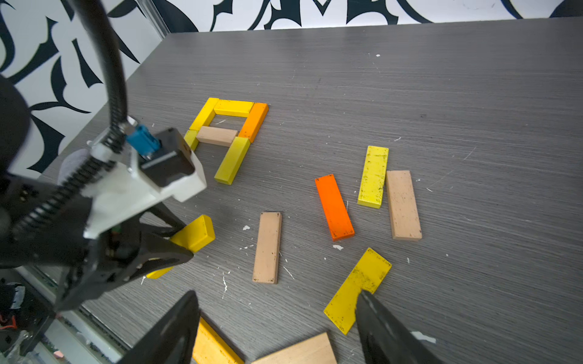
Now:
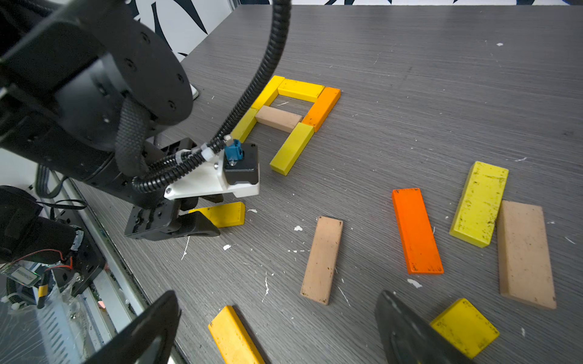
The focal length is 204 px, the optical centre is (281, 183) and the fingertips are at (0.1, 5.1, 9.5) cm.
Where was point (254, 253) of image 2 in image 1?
[210, 259]
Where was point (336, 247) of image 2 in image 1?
[277, 235]
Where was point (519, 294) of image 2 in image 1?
[401, 234]
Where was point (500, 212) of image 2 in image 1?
[386, 179]
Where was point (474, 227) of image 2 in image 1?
[370, 194]
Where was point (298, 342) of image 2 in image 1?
[257, 321]
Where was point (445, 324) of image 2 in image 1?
[358, 270]
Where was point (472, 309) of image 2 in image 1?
[374, 253]
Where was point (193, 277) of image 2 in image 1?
[155, 297]
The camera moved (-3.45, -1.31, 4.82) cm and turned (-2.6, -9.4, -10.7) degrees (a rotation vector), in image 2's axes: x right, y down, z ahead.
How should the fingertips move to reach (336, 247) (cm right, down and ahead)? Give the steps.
Match in image 1: (277, 235)
Lens distortion: small
With the camera's turn undone = (277, 235) rotated by (2.6, 9.4, 10.7) degrees = (302, 227)
Disparity in x = 302 - 336 = -34 px
Pixels from centre = 302 - 281 = 21 px
Depth = (focal length * move right - pixels from centre * move ahead) / disparity = (204 * (-3.45) - 21 * 4.82) / (-34) = (-703.8 - 101.22) / (-34) = -805.02 / (-34) = 23.7 cm
Right of the camera: about 6.3 cm
Down from the camera: about 7.0 cm
Offset = (right, down, depth) - fingertips = (6.3, 7.0, 23.7) - (0.1, 5.1, 9.5) = (6.2, 1.9, 14.2) cm
Would closing now pinch that exact spot? no
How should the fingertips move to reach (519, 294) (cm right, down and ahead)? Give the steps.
Match in image 1: (401, 234)
Lens distortion: small
With the camera's turn undone = (401, 234) rotated by (2.6, 9.4, 10.7) degrees = (436, 256)
Disparity in x = 436 - 519 = -83 px
Pixels from centre = 436 - 281 = 155 px
Depth = (focal length * move right - pixels from centre * move ahead) / disparity = (204 * (-3.45) - 155 * 4.82) / (-83) = (-703.8 - 747.1) / (-83) = -1450.9 / (-83) = 17.5 cm
Right of the camera: about 20.5 cm
Down from the camera: about 8.9 cm
Offset = (right, down, depth) - fingertips = (20.5, 8.9, 17.5) - (0.1, 5.1, 9.5) = (20.4, 3.8, 8.0) cm
Would closing now pinch that exact spot? no
